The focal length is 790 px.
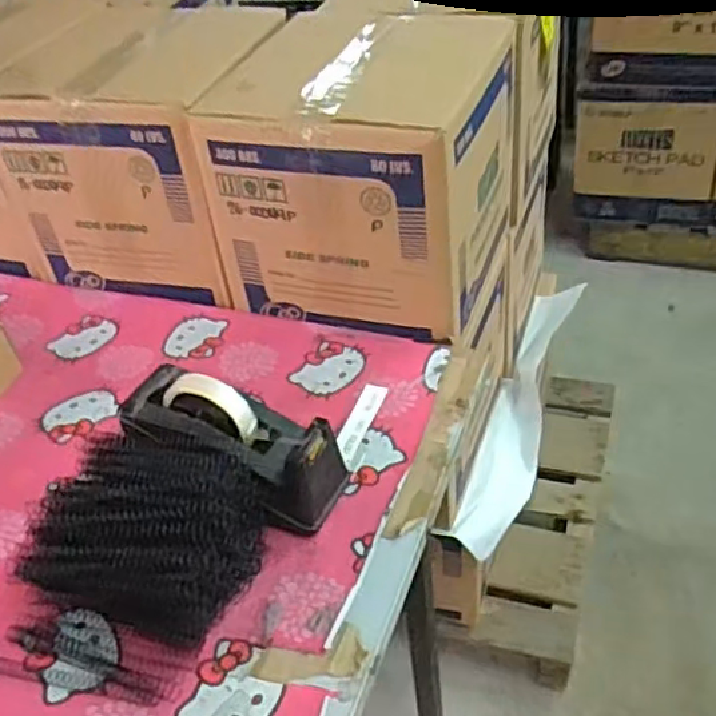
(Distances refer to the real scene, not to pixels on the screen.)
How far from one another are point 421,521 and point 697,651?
33.29 inches

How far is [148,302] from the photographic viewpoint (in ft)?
3.275

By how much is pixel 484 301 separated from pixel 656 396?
0.999 metres

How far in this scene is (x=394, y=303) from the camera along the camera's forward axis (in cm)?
87.8

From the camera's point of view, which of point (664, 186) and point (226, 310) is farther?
point (664, 186)

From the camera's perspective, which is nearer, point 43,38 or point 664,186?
point 43,38

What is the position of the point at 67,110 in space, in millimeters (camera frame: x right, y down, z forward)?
(-319, -272, 869)

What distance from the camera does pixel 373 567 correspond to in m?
0.679

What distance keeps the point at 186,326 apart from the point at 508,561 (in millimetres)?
729

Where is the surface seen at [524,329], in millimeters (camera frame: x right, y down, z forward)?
(285, -49, 1354)

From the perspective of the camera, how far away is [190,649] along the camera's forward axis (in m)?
0.633

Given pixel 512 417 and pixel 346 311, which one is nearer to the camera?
pixel 346 311

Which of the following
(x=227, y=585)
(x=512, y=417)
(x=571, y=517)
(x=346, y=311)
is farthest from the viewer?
(x=571, y=517)

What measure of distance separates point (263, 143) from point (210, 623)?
1.496ft

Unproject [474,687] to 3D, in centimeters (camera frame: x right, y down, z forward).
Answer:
(19.5, 55.0, 131.9)

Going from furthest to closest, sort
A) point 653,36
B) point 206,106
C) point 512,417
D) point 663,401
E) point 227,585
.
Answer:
point 663,401
point 653,36
point 512,417
point 206,106
point 227,585

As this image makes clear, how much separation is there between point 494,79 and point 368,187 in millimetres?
202

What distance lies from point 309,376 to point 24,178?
42.5 centimetres

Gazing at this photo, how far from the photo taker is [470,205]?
2.805ft

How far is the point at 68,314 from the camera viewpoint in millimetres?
1008

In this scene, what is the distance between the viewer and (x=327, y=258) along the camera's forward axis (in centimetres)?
86.7

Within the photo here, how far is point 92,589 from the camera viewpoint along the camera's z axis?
642 millimetres

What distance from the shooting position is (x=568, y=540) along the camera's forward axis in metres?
1.379
